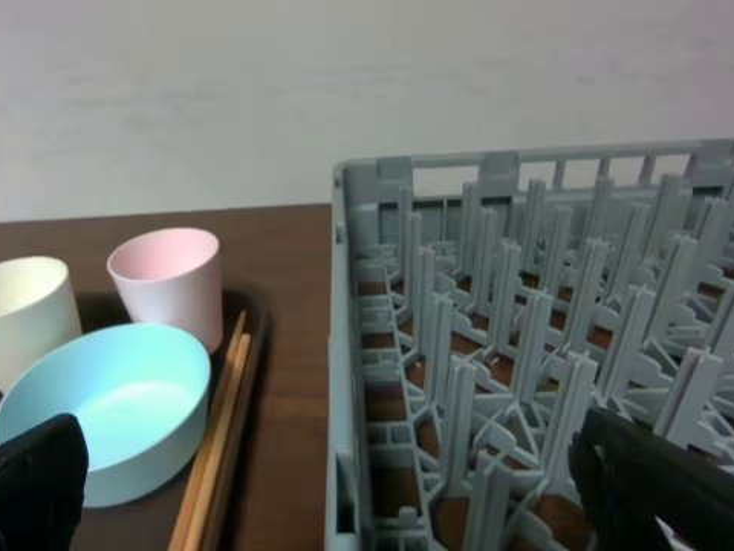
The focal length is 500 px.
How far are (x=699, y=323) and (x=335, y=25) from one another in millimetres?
431

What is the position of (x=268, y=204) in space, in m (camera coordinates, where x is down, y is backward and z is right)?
(-0.090, -0.621, -0.126)

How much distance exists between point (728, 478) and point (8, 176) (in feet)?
2.403

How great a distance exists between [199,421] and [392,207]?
27.9cm

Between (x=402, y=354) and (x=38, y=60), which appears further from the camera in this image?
(x=38, y=60)

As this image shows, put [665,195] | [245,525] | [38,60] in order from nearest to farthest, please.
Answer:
1. [245,525]
2. [665,195]
3. [38,60]

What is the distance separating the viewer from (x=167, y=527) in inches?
9.81

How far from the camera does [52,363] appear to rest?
293 mm

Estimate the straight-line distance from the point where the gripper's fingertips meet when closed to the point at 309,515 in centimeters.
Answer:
19.0

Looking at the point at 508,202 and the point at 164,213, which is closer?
the point at 508,202

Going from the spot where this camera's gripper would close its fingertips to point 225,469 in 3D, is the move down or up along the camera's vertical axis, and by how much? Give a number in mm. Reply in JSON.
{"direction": "down", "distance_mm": 74}

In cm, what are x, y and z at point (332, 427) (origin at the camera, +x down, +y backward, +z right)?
(5.7, -18.5, -1.3)

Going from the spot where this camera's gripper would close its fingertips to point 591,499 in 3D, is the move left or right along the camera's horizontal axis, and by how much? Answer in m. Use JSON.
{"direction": "right", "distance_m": 0.047}

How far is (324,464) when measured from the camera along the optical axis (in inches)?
11.29

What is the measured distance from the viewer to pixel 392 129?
582mm

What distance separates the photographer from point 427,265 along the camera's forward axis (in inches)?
13.32

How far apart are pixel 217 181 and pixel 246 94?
11.3 cm

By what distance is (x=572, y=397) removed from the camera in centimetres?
23.7

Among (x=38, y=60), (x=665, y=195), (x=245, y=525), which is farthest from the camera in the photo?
(x=38, y=60)

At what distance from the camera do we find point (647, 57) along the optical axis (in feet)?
1.840

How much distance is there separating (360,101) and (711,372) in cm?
44.1

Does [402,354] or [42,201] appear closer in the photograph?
[402,354]

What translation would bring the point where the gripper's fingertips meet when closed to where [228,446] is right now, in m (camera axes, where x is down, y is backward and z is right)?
(0.066, -0.191, -0.072)

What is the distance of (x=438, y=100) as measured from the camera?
570 millimetres

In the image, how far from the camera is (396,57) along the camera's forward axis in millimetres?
544

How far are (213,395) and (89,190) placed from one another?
1.344 ft

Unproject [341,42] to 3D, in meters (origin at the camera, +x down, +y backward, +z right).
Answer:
(-0.252, -0.533, -0.028)
